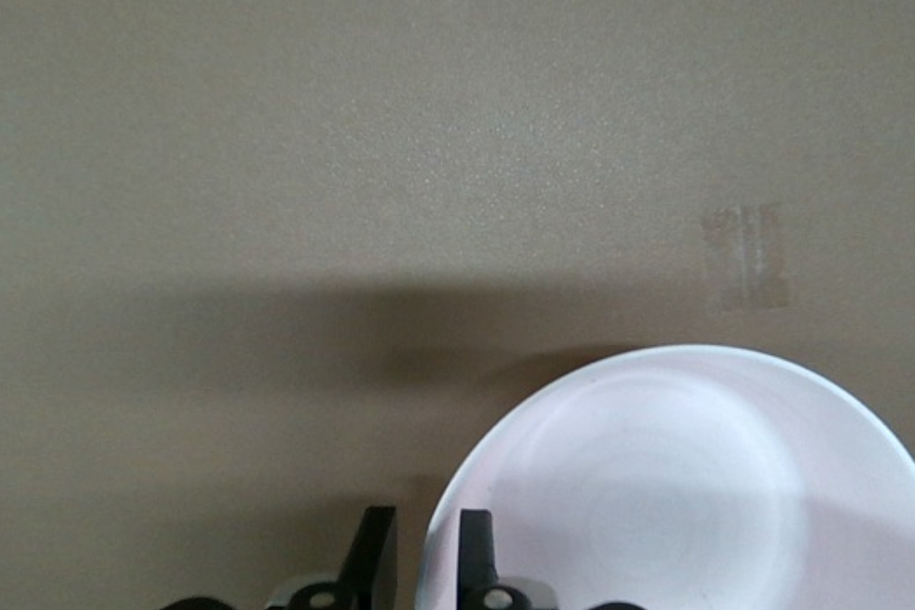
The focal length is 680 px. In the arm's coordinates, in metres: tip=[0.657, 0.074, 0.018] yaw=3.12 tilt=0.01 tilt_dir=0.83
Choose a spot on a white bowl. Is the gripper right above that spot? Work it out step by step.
White bowl: at (713, 487)
Going straight down, the gripper lands at: (426, 548)
Error right in the picture: about 0.077 m
Error up in the picture: about 0.007 m
Picture right, in the arm's axes = (cos(yaw), sin(yaw)) = (cos(3.12), sin(3.12)) = (-1.000, 0.022)
Picture up, in the arm's axes = (-sin(yaw), cos(yaw)) = (-0.022, -1.000)
Move = error right * picture right + error up * picture up = 0.077 * (-1.000, 0.022) + 0.007 * (-0.022, -1.000) = (-0.077, -0.005) m
Goal = tip + move = (0.657, 0.074) + (-0.077, -0.005) = (0.580, 0.069) m
Distance to move = sqrt((-0.077)^2 + (-0.005)^2) = 0.077 m
Lined up (within 0.02 m)? 0.077 >= 0.02, so no
